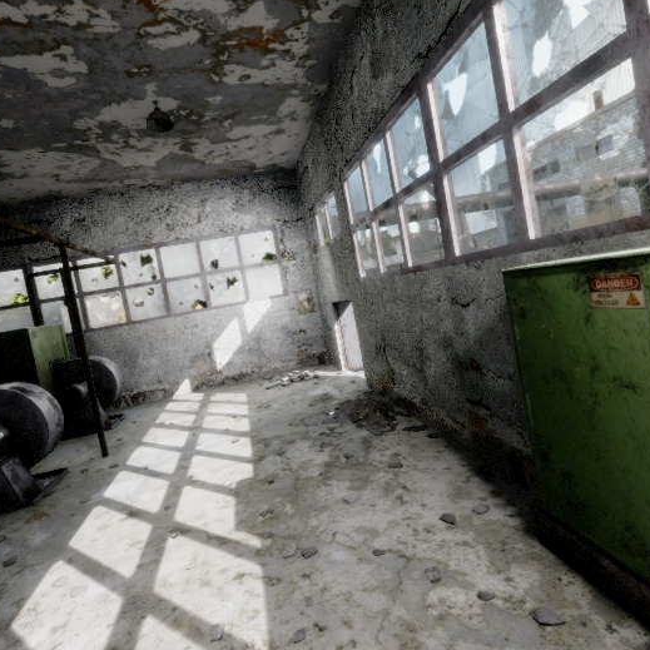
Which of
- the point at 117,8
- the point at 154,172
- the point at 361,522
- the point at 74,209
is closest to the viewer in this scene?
the point at 361,522

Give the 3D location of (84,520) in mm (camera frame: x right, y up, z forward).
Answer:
(-3421, -2754, 5610)

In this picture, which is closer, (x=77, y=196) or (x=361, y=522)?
(x=361, y=522)

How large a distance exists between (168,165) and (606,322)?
37.8ft

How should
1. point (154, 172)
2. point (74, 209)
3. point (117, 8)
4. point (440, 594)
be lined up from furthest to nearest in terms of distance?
point (74, 209) → point (154, 172) → point (117, 8) → point (440, 594)

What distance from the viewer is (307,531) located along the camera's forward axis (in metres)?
4.53

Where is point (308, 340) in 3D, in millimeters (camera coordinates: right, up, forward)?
(-621, -497, 14090)

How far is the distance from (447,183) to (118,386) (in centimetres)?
1001

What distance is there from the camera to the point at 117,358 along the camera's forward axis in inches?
502

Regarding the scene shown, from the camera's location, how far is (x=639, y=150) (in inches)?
1025

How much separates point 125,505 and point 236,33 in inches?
296

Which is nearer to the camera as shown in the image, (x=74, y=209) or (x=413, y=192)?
(x=413, y=192)

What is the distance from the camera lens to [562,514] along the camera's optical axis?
3.47 meters

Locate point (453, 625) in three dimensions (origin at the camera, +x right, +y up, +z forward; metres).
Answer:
(0.93, -2.20, 3.10)

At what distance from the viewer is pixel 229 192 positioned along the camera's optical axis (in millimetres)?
13252

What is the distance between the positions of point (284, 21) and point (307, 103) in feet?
9.60

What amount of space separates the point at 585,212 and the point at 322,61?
30440 mm

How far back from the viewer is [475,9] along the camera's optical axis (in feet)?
12.7

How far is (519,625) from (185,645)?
8.33 feet

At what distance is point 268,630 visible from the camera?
3288mm

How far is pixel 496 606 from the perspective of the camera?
10.5 feet

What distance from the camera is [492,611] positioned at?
3.17 metres

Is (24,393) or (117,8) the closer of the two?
(117,8)
